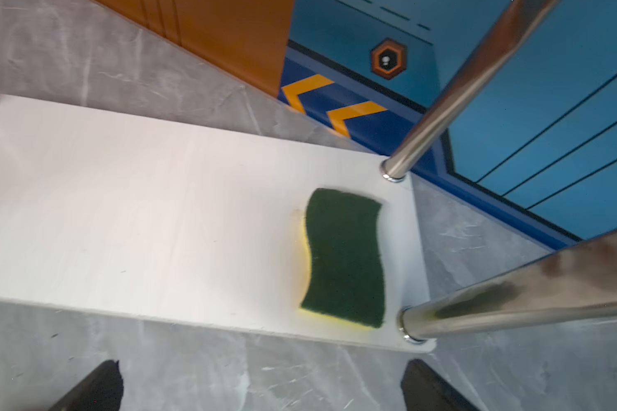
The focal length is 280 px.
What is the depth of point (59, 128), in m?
0.298
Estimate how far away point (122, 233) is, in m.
0.257
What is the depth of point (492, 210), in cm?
41.0
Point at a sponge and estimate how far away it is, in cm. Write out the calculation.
Position in the image: (345, 294)
Opposite edges: (342, 318), (347, 192)
Size in the image = √((347 - 342)² + (318 - 192)²) = 126 px
True size ≈ 10.9 cm
Depth = focal length · true size / size in the image = 280 · 10.9 / 126 = 24.2 cm
